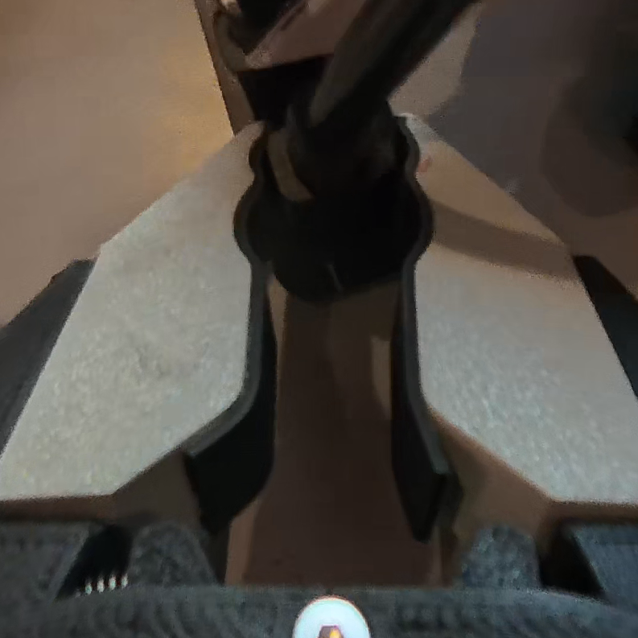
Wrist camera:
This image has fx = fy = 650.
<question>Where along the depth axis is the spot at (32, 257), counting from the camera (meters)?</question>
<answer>roughly 0.181 meters</answer>
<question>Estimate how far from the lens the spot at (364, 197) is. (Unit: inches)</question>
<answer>roughly 4.8 inches</answer>
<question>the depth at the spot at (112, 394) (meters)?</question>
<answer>roughly 0.078 meters</answer>
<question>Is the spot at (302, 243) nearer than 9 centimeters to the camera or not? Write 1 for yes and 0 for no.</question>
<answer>0</answer>
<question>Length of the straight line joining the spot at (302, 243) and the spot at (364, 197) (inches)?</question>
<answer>roughly 0.7 inches</answer>
